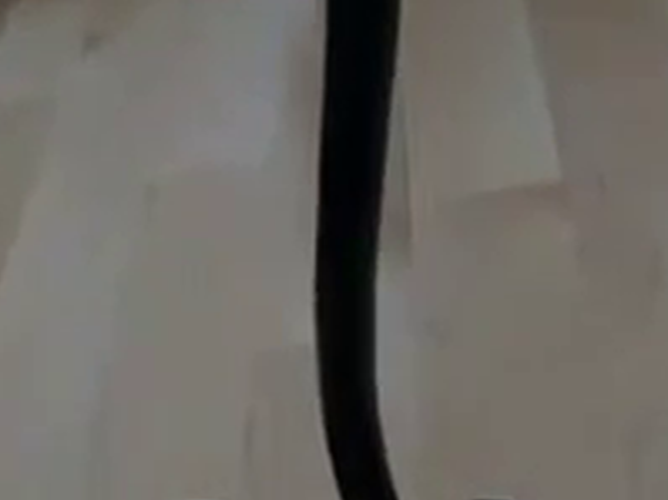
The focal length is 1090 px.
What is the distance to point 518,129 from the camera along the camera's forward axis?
13.27 inches

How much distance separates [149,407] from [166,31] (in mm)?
202

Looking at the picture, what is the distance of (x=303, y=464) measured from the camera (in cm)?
25.3

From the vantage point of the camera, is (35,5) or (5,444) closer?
(5,444)

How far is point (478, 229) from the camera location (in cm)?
30.5

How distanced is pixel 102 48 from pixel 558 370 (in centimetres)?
25.4

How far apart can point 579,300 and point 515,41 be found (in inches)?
5.01

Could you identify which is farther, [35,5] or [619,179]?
[35,5]

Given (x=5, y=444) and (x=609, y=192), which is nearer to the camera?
(x=5, y=444)

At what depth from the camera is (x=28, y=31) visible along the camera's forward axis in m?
0.467

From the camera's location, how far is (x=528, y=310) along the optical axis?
0.278 metres

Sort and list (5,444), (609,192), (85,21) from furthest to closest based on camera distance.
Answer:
(85,21) > (609,192) > (5,444)

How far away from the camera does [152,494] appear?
255 millimetres

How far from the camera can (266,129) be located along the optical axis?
0.367 metres

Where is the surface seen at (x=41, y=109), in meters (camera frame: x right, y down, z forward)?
(-0.111, -0.053, 0.413)

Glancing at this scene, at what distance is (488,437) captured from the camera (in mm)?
249

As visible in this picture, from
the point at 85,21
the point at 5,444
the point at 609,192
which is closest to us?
the point at 5,444

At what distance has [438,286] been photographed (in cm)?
29.2

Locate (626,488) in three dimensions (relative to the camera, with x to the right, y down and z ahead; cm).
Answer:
(6.1, 5.0, 23.1)

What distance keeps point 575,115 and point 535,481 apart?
137 millimetres

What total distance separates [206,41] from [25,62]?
80 millimetres

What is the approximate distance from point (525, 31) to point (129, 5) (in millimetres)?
173

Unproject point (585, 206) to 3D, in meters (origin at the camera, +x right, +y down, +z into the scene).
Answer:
(0.067, -0.011, 0.304)
